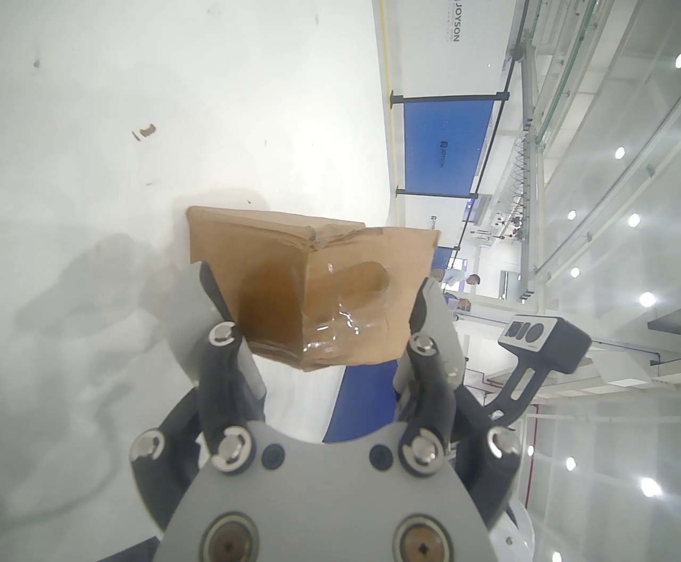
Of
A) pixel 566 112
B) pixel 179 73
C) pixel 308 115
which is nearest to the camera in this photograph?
pixel 179 73

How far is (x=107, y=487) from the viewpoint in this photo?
0.120m

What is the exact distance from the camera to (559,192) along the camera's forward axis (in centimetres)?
474.3

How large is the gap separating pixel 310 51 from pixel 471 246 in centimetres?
698.4

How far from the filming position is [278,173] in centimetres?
21.1

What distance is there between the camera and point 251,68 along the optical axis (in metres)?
0.161

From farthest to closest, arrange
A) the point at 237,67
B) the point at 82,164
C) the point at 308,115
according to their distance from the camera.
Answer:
the point at 308,115
the point at 237,67
the point at 82,164

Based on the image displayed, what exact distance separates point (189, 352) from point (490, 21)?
10.147 ft

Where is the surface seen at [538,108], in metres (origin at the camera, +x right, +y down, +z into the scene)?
(3.764, -3.111, 4.299)

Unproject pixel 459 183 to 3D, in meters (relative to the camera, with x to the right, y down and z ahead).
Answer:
(1.701, -1.287, 3.320)

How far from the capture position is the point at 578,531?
3.445m

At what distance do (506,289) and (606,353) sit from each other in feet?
7.313

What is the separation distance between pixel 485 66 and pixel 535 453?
678.2cm

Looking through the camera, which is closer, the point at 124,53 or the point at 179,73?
the point at 124,53

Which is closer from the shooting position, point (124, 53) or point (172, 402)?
point (124, 53)

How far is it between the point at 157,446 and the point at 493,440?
9.2cm

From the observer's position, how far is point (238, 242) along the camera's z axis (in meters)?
0.123

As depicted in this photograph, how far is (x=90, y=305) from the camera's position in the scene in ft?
0.341

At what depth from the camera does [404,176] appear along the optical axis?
3567 mm

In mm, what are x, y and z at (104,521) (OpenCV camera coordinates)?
(-120, 127, 119)

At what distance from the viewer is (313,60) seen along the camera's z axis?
0.225m

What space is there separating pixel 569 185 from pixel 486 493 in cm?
656.5

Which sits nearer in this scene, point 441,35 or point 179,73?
point 179,73
